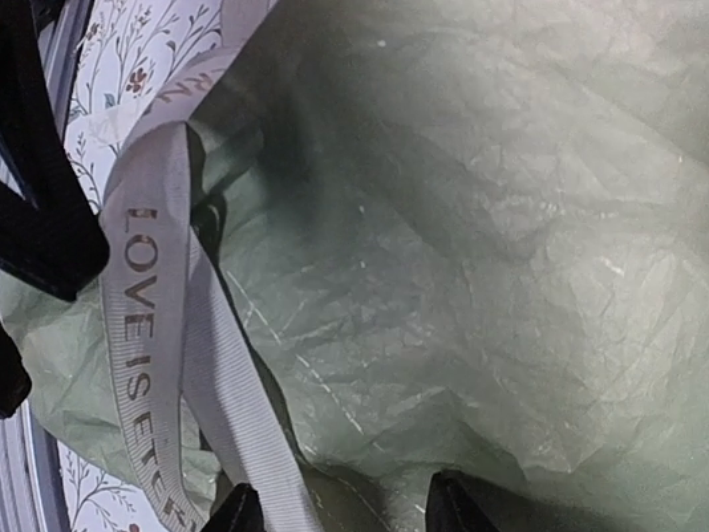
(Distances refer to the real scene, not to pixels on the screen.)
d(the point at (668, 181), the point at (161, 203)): 0.112m
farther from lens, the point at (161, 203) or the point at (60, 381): The point at (60, 381)
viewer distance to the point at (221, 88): 0.108m
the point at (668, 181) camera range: 0.063m
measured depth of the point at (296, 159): 0.103m
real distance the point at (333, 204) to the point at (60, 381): 0.135m
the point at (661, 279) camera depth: 0.065m
